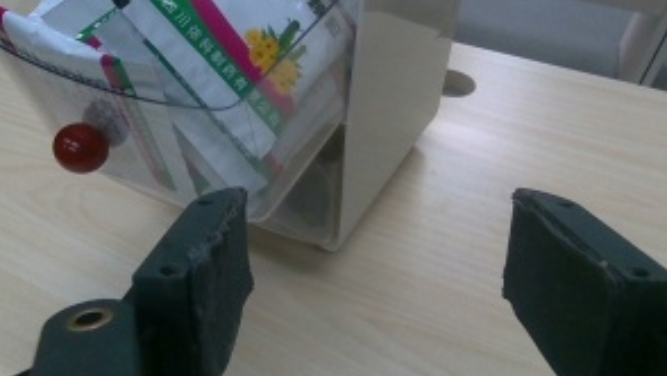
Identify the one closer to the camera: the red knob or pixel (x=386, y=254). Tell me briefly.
The red knob.

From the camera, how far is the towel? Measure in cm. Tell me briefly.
I can't see the towel here.

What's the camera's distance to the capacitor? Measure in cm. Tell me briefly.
This image doesn't seem to have a capacitor in it.

